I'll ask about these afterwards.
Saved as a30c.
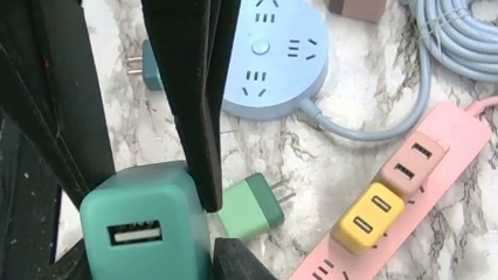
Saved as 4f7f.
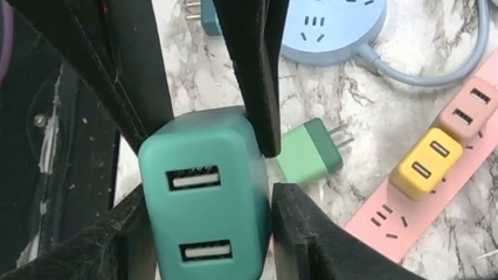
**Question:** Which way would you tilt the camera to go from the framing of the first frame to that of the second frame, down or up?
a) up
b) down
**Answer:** b

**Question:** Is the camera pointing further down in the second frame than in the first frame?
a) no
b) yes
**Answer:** b

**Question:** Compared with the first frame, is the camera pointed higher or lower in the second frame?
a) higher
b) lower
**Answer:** b

